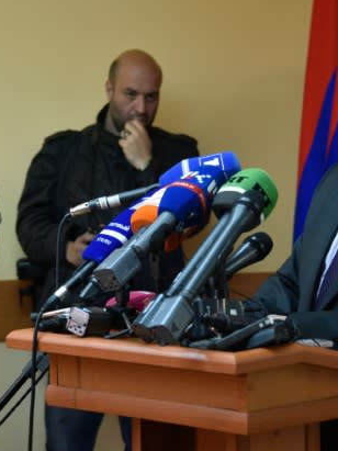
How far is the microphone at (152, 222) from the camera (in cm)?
149.5
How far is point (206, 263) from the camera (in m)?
1.44
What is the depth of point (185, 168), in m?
1.65
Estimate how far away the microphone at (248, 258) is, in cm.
167.7
